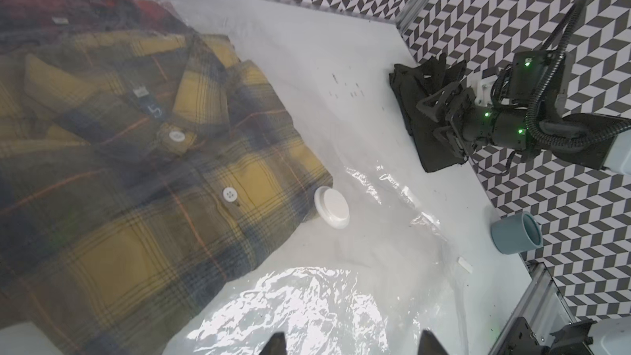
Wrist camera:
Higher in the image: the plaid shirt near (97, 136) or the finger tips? The plaid shirt near (97, 136) is higher in the image.
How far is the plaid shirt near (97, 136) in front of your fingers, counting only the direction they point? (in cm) 16.1 cm ahead.
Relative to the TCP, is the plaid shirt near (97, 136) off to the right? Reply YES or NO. NO
